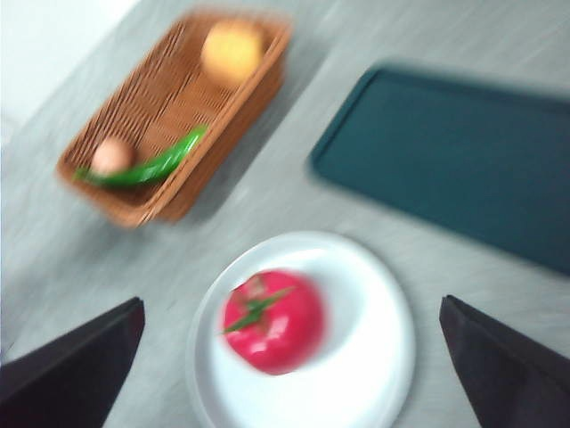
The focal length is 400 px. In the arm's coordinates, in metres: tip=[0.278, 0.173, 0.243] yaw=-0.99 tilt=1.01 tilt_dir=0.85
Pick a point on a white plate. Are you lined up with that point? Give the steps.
White plate: at (353, 385)
Going straight down, the gripper lands at: (409, 408)
Error right in the image ≈ -0.038 m
Error up in the image ≈ 0.015 m
Image right, in the arm's axes = (cos(yaw), sin(yaw)) = (cos(-0.99), sin(-0.99)) = (0.549, -0.836)
Image up, in the arm's axes = (-sin(yaw), cos(yaw)) = (0.836, 0.549)
Move = error right × image right + error up × image up = -0.038 × (0.549, -0.836) + 0.015 × (0.836, 0.549) = (-0.008, 0.040) m
Goal = tip + move = (0.278, 0.173) + (-0.008, 0.040) = (0.270, 0.213) m
Distance to move = √((-0.008)² + 0.040²) = 0.041 m
Lined up (within 0.02 m)? 0.041 ≥ 0.02, so no
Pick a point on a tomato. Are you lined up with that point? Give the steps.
Tomato: at (273, 314)
Going straight down, the gripper lands at: (409, 408)
Error right in the image ≈ -0.078 m
Error up in the image ≈ 0.057 m
Image right, in the arm's axes = (cos(yaw), sin(yaw)) = (cos(-0.99), sin(-0.99)) = (0.549, -0.836)
Image up, in the arm's axes = (-sin(yaw), cos(yaw)) = (0.836, 0.549)
Move = error right × image right + error up × image up = -0.078 × (0.549, -0.836) + 0.057 × (0.836, 0.549) = (0.005, 0.097) m
Goal = tip + move = (0.278, 0.173) + (0.005, 0.097) = (0.283, 0.270) m
Distance to move = √(0.005² + 0.097²) = 0.097 m
Lined up (within 0.02 m)? 0.097 ≥ 0.02, so no
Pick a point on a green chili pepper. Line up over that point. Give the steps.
Green chili pepper: at (157, 168)
Going straight down, the gripper lands at: (409, 408)
Error right in the image ≈ -0.227 m
Error up in the image ≈ 0.242 m
Image right, in the arm's axes = (cos(yaw), sin(yaw)) = (cos(-0.99), sin(-0.99)) = (0.549, -0.836)
Image up, in the arm's axes = (-sin(yaw), cos(yaw)) = (0.836, 0.549)
Move = error right × image right + error up × image up = -0.227 × (0.549, -0.836) + 0.242 × (0.836, 0.549) = (0.078, 0.323) m
Goal = tip + move = (0.278, 0.173) + (0.078, 0.323) = (0.356, 0.496) m
Distance to move = √(0.078² + 0.323²) = 0.332 m
Already lined up (within 0.02 m)? 0.332 ≥ 0.02, so no
